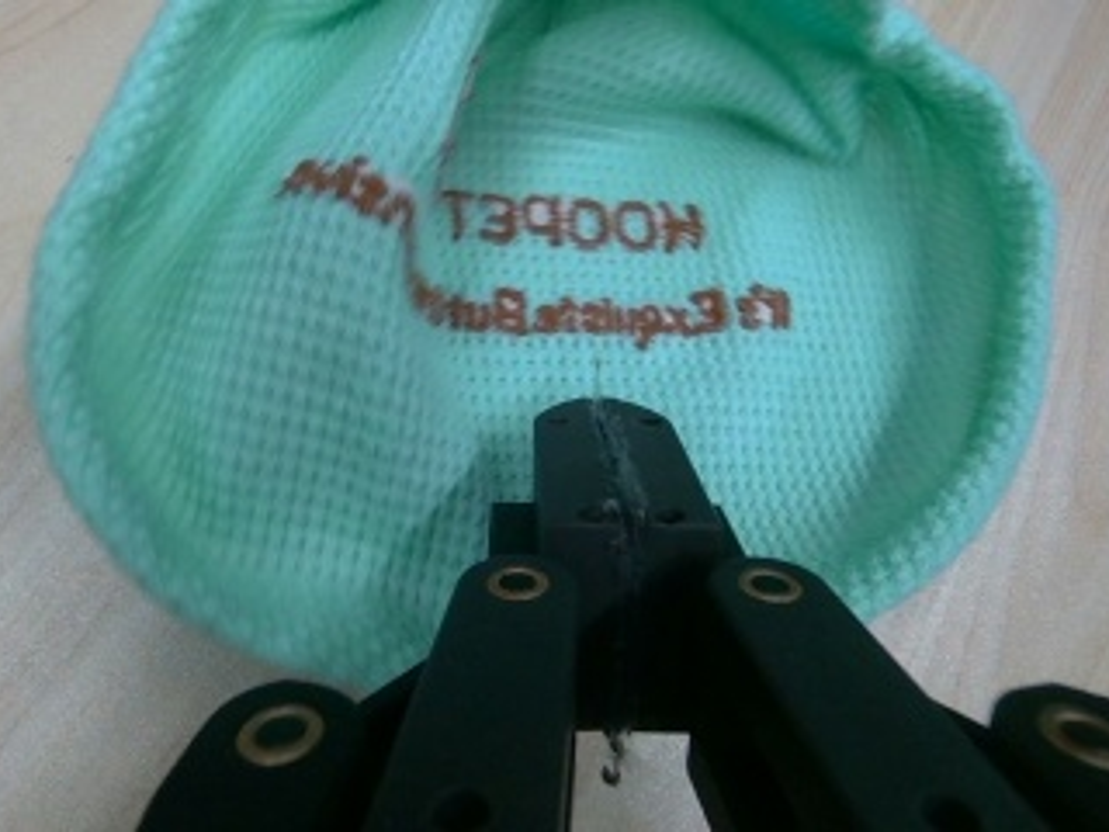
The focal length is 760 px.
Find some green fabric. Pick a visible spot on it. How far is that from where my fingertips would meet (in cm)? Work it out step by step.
Where the fingertips would meet: at (594, 466), depth ≈ 11.4 cm
Green fabric: at (722, 185), depth ≈ 11.3 cm
Forward = object depth - fingertip depth = 11.3 - 11.4 = -0.1 cm
Right of the fingertips ≈ 1.9 cm
Down from the fingertips ≈ -4.2 cm
Straight-line distance = √(forward² + right² + down²) = √((-0.1)² + 1.9² + (-4.2)²) = 4.6 cm
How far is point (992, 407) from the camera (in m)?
0.118
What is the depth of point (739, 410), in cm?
10.1
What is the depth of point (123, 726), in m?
0.097
